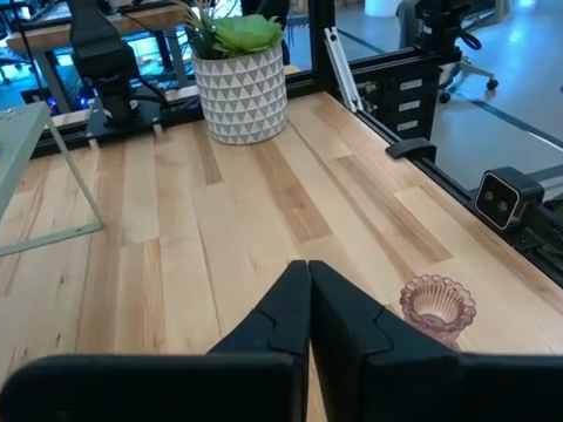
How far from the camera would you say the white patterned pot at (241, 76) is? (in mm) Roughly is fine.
Approx. 514 mm.

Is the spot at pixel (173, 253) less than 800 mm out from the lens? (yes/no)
Yes.

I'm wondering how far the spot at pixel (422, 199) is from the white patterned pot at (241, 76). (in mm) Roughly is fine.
Approx. 286 mm.

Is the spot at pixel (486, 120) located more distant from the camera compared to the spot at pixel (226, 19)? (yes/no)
Yes.

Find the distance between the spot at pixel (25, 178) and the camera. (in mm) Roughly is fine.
Approx. 580 mm.

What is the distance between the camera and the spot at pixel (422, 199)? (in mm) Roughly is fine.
Approx. 425 mm.

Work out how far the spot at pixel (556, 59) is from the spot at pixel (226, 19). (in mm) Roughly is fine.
Approx. 3268 mm.

